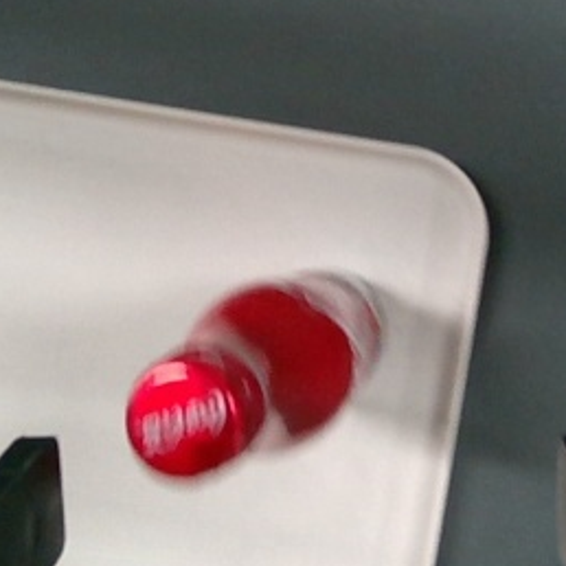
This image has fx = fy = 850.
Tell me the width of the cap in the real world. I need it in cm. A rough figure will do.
3 cm

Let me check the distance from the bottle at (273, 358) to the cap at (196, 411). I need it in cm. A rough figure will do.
4 cm

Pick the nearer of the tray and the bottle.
the bottle

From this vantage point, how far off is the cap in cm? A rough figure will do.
19 cm

